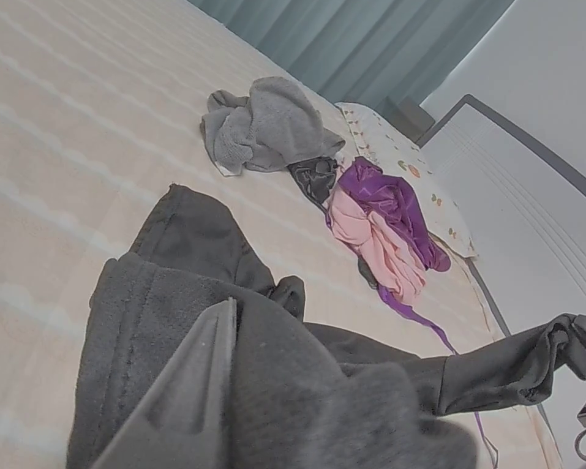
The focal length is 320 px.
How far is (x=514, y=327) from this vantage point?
79.6cm

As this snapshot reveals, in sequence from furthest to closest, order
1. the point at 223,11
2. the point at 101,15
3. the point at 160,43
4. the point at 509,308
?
the point at 223,11 → the point at 509,308 → the point at 160,43 → the point at 101,15

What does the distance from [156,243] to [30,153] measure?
5.66 inches

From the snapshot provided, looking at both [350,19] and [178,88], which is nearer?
[178,88]

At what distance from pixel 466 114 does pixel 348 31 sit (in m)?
0.694

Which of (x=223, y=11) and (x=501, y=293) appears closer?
(x=501, y=293)

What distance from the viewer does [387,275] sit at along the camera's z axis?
1.700 feet

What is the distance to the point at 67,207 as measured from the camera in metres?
0.226

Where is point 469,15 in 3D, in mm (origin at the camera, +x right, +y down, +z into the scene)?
(984, -1068, 1309)

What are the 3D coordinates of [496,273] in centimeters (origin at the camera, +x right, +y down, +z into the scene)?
(61.0, 14.3, 90.7)

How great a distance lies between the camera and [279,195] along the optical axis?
49.3 cm

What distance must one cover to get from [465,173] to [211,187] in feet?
3.625

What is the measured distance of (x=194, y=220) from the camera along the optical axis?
0.289 metres

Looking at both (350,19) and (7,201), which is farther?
(350,19)

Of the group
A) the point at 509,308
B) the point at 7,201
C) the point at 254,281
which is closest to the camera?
the point at 7,201

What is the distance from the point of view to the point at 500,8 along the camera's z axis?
4.178 ft

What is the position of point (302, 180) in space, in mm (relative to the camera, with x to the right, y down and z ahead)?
(18, -94, 563)

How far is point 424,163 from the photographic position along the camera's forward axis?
4.084ft

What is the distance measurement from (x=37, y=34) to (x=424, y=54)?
5.638 feet

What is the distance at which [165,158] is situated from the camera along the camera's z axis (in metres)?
0.351

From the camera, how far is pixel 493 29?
1321 millimetres

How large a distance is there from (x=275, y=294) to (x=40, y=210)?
0.221m

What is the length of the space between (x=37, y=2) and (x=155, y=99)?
0.285 meters
